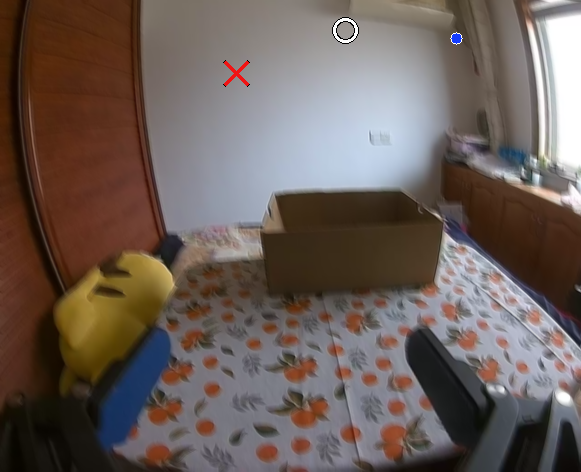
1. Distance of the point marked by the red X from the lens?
In camera coordinates, the point marked by the red X has a depth of 189.0 centimetres.
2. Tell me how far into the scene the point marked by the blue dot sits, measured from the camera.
Judging by eye, the point marked by the blue dot is 172.6 centimetres from the camera.
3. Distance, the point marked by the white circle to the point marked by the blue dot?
In the real scene, the point marked by the white circle and the point marked by the blue dot are separated by 106.3 centimetres, point to point.
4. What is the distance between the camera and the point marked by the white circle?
Judging by eye, the point marked by the white circle is 176.6 centimetres from the camera.
